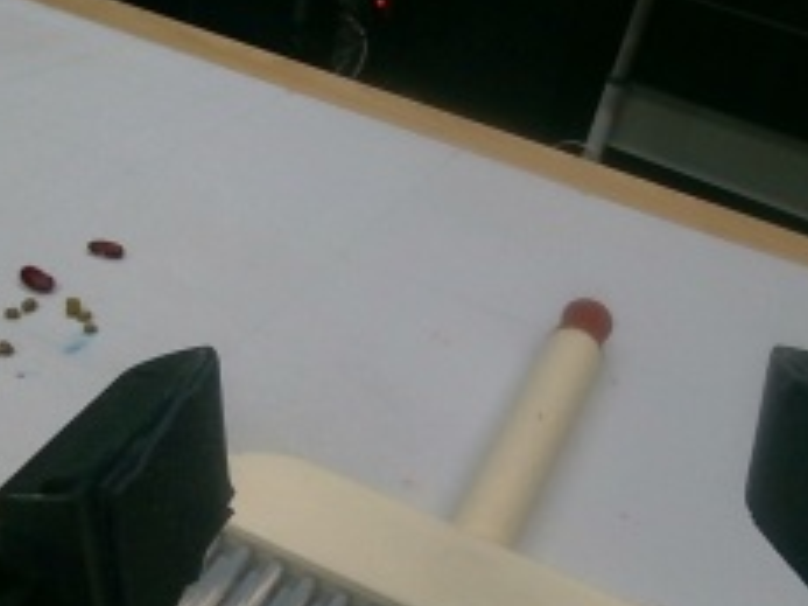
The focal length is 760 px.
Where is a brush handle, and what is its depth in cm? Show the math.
Position in the image: (508, 481)
Edge pixels: (514, 408), (564, 434)
Size in the image = √((564 - 514)² + (434 - 408)²) = 56 px
Physical size ≈ 2.0 cm
Depth = focal length · physical size / size in the image = 760 · 2.0 / 56 = 27.1 cm
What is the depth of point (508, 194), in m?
0.43
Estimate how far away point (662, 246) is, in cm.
41.5
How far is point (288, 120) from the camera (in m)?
0.45
